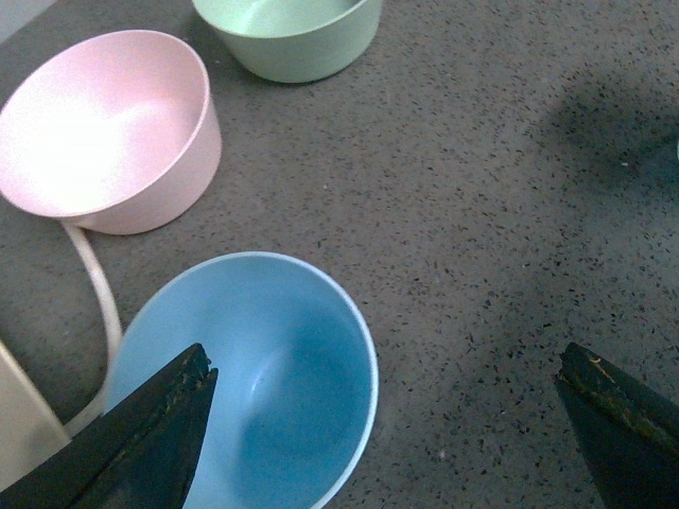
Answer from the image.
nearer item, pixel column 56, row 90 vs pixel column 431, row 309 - Pixel column 431, row 309.
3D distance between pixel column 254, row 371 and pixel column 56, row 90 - 8 inches.
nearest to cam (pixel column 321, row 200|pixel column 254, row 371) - Pixel column 254, row 371.
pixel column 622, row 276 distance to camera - 8 inches.
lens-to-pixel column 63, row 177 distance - 10 inches.
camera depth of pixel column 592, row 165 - 8 inches.
